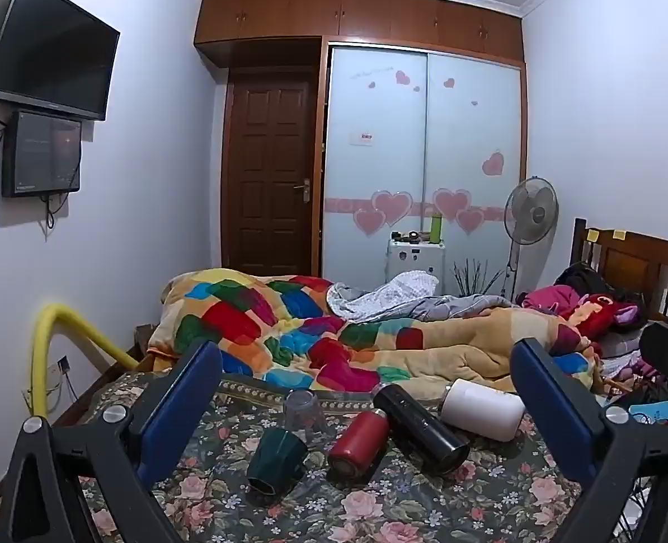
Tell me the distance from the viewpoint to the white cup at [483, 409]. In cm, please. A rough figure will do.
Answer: 48 cm
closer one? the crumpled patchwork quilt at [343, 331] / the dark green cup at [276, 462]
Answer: the dark green cup
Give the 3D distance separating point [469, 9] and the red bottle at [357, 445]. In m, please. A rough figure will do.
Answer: 2.83 m
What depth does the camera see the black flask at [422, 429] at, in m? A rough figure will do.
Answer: 0.47 m
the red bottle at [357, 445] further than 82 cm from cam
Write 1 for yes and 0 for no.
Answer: 0
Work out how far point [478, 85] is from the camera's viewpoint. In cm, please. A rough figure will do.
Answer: 208 cm
